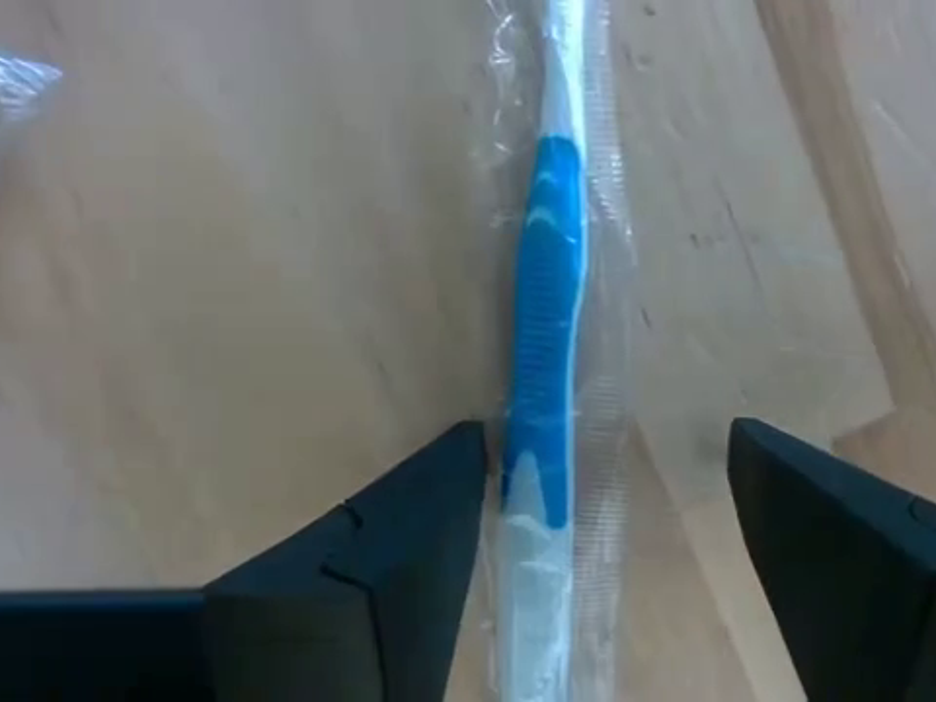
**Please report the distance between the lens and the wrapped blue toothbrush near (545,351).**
About 4 inches

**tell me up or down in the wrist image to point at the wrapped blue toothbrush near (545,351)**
Up

